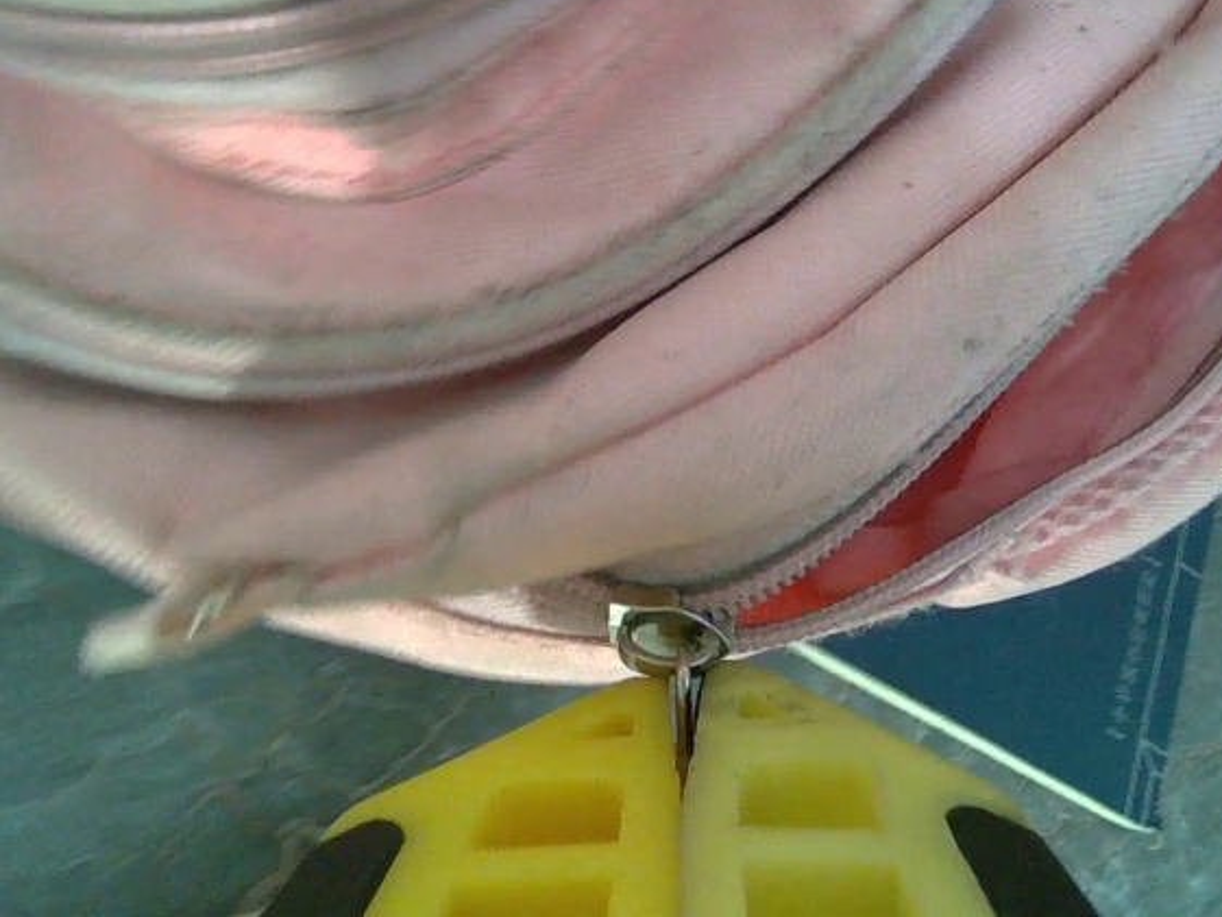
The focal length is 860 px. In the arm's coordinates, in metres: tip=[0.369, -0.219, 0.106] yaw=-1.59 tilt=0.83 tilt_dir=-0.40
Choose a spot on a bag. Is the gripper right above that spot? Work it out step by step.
Bag: at (796, 253)
Where the gripper would land: (534, 692)
Offset right in the picture ~ 0.007 m
Offset up in the picture ~ 0.049 m
Picture right, in the arm's axes = (cos(yaw), sin(yaw)) = (cos(-1.59), sin(-1.59)) = (-0.019, -1.000)
Picture up, in the arm's axes = (-sin(yaw), cos(yaw)) = (1.000, -0.019)
Move = offset right * picture right + offset up * picture up = 0.007 * (-0.019, -1.000) + 0.049 * (1.000, -0.019) = (0.049, -0.008) m
New position = tip + move = (0.369, -0.219) + (0.049, -0.008) = (0.418, -0.227) m
Length of the move = sqrt(0.049**2 + (-0.008)**2) = 0.050 m
Lined up (within 0.02 m)? 0.050 >= 0.02, so no
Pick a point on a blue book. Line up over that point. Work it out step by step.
Blue book: at (1057, 682)
Where the gripper would land: (534, 692)
Offset right in the picture ~ 0.123 m
Offset up in the picture ~ -0.001 m
Picture right, in the arm's axes = (cos(yaw), sin(yaw)) = (cos(-1.59), sin(-1.59)) = (-0.019, -1.000)
Picture up, in the arm's axes = (-sin(yaw), cos(yaw)) = (1.000, -0.019)
Move = offset right * picture right + offset up * picture up = 0.123 * (-0.019, -1.000) + (-0.001) * (1.000, -0.019) = (-0.003, -0.123) m
New position = tip + move = (0.369, -0.219) + (-0.003, -0.123) = (0.366, -0.342) m
Length of the move = sqrt((-0.003)**2 + (-0.123)**2) = 0.123 m
Lined up before moving (within 0.02 m)? 0.123 >= 0.02, so no
